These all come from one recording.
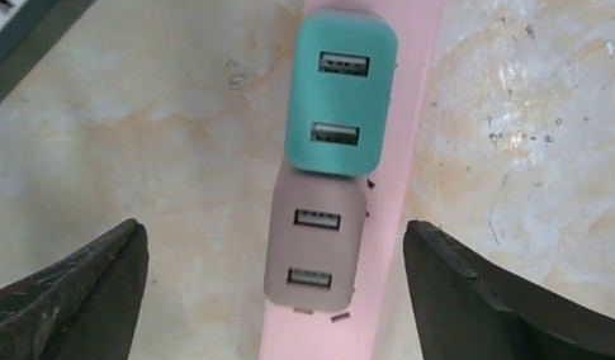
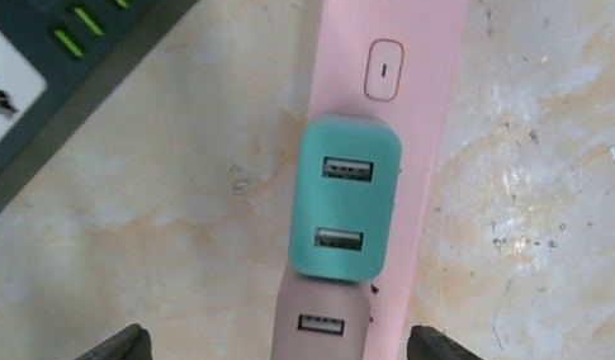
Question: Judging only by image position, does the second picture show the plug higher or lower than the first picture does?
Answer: lower

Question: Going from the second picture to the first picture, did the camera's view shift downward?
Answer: yes

